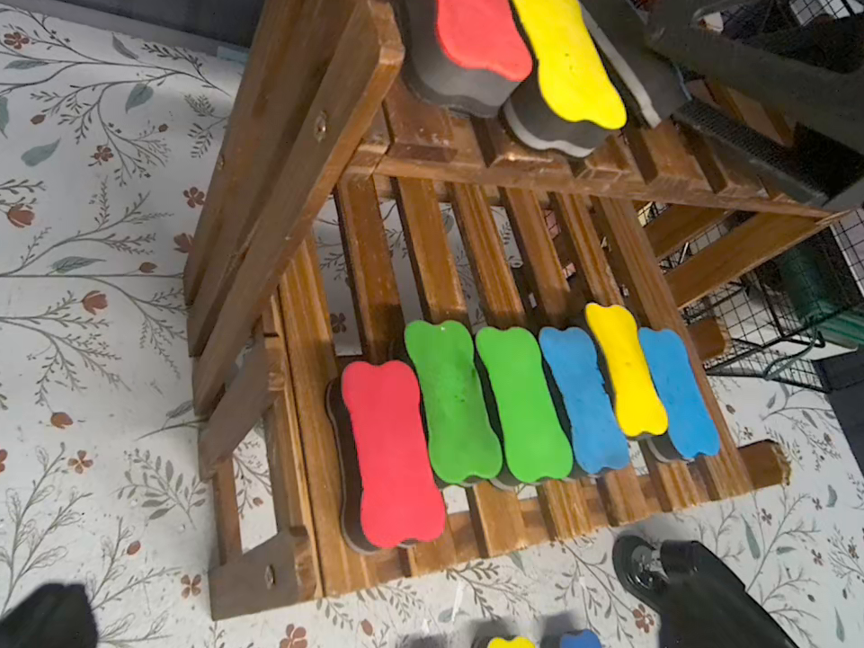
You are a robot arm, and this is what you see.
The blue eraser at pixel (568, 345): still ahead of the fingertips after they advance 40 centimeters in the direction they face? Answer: nope
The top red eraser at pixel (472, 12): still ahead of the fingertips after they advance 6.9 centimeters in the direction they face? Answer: yep
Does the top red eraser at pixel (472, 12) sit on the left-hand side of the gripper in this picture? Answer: nope
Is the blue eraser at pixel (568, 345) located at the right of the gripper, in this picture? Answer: yep
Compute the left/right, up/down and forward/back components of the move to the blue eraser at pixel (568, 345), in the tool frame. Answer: right: 10.4 centimeters; down: 8.5 centimeters; forward: 20.0 centimeters
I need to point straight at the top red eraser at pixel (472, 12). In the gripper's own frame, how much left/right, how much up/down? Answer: right: 3.3 centimeters; up: 7.0 centimeters
